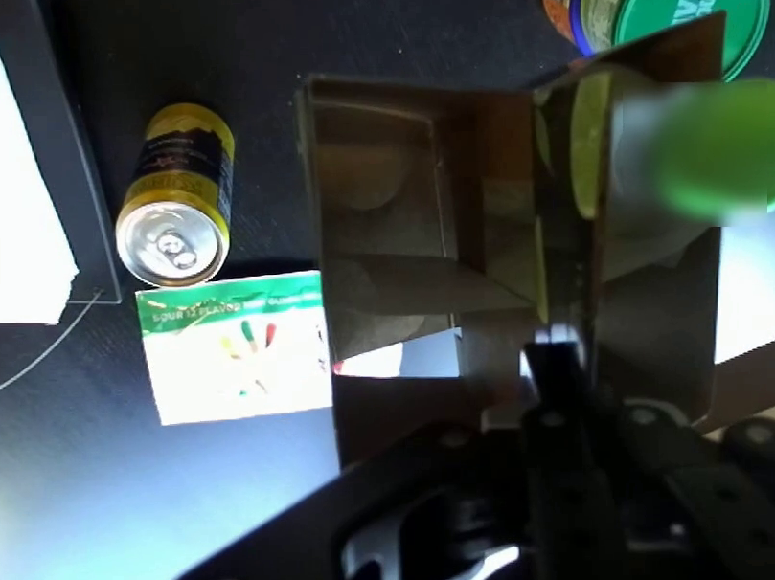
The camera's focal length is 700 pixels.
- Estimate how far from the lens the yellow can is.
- About 371 millimeters
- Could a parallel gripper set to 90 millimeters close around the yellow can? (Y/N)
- Y
